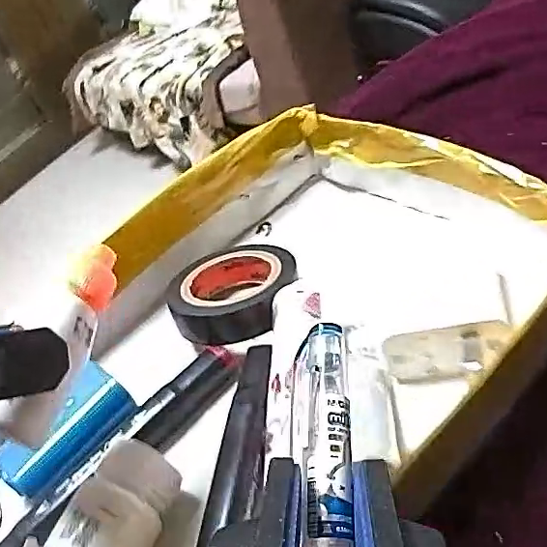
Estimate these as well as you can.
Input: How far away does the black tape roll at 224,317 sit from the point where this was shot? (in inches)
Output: about 9.3 inches
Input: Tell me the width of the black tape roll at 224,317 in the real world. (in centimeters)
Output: about 5.5 centimeters
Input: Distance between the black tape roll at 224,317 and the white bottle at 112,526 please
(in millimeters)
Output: about 95 millimeters
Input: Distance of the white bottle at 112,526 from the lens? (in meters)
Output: about 0.176 meters
